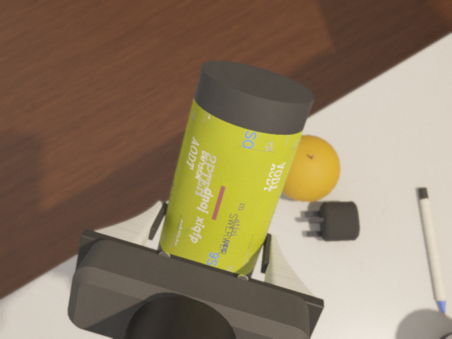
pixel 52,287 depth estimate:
20.6 inches
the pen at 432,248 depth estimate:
20.9 inches
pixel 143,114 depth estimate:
50.3 inches
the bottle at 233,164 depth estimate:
8.7 inches
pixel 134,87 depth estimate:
51.1 inches
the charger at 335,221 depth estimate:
20.1 inches
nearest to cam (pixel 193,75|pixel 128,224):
pixel 128,224
